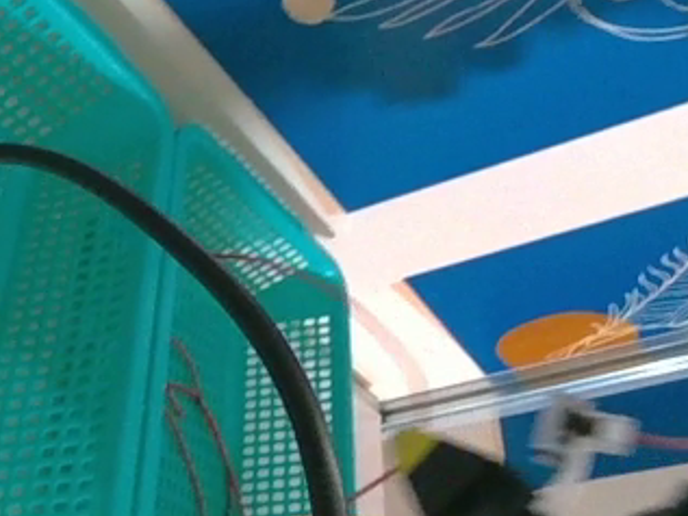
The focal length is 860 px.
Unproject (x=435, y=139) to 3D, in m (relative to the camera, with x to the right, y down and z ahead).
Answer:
(0.075, -0.098, 0.710)

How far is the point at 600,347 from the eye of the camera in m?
1.01

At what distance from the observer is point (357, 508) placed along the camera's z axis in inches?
36.90

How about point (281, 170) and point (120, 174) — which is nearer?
point (120, 174)

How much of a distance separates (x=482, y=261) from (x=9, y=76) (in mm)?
491

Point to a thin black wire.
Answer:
[68,174]

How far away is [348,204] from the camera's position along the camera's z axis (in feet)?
2.56

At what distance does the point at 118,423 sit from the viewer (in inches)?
18.37

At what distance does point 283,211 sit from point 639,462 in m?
0.53

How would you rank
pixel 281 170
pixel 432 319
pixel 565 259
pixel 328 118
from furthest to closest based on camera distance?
pixel 432 319, pixel 565 259, pixel 281 170, pixel 328 118

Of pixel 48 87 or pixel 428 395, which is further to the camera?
pixel 428 395

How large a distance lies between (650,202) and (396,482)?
19.57 inches

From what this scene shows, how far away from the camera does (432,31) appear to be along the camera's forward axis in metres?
0.61

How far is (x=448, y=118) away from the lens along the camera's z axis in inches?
27.18

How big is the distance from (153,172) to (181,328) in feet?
0.62

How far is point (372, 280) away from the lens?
889mm

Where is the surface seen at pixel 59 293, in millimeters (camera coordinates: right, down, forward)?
(-179, 22, 532)

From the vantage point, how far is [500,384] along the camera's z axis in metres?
1.06
